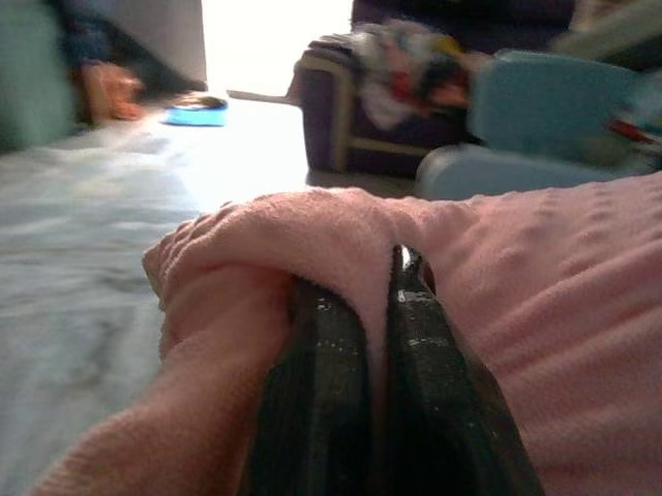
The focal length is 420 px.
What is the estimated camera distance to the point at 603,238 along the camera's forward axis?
0.119 meters

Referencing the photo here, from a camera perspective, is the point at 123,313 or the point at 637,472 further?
the point at 123,313

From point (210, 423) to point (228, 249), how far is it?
0.041m

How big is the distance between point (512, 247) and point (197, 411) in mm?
92

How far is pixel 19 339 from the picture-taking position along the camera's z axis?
37.60 inches

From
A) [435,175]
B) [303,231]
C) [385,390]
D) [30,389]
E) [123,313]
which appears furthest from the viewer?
[123,313]

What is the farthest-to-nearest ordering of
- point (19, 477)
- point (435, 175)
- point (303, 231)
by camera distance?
1. point (19, 477)
2. point (435, 175)
3. point (303, 231)

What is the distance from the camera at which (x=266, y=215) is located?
9.4 centimetres

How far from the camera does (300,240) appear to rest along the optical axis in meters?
0.086

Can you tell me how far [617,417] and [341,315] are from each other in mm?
51

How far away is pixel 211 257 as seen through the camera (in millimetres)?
101

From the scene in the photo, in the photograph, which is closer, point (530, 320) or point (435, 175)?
point (530, 320)

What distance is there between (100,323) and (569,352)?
44.23 inches

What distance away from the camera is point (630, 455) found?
6.9cm

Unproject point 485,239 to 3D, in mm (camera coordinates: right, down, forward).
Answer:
(47, -3, 128)

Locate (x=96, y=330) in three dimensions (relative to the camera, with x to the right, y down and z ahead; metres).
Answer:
(-0.566, 0.196, 0.996)

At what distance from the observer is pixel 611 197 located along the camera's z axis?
0.153 metres

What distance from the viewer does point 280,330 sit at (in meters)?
0.087

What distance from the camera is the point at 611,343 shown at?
8.2 centimetres

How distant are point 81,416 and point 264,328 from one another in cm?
95.8

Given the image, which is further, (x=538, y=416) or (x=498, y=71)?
(x=498, y=71)

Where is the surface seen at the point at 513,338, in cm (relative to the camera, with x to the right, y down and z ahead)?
(3.9, 2.0, 9.1)

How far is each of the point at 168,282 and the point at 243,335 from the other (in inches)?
1.67
